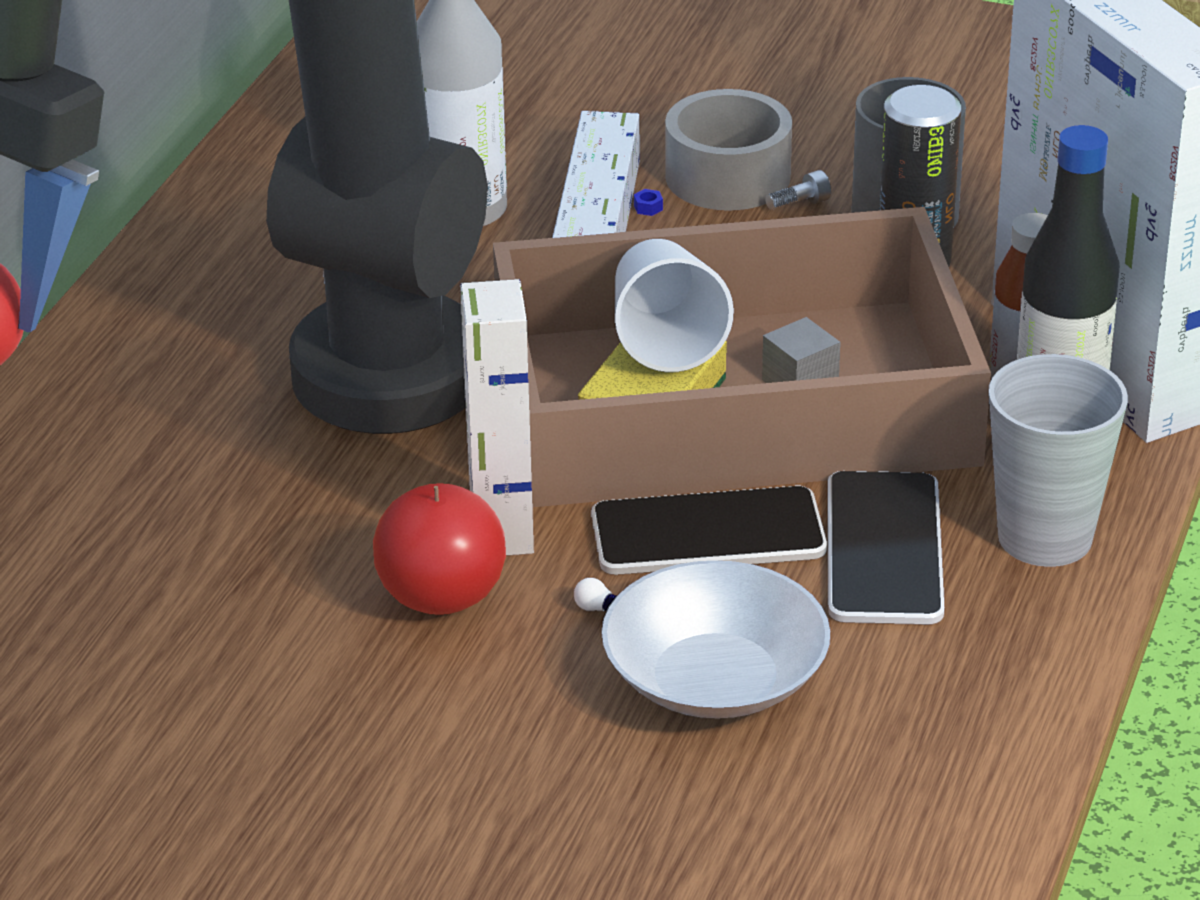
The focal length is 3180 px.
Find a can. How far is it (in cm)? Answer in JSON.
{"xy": [922, 156], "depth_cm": 219.2}
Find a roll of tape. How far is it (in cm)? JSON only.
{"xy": [727, 149], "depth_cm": 231.3}
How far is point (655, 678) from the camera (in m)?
1.91
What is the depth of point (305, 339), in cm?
214.9
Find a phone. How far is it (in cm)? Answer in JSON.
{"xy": [884, 548], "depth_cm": 200.3}
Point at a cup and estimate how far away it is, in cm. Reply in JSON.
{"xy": [670, 307], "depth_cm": 216.4}
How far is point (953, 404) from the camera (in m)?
2.05
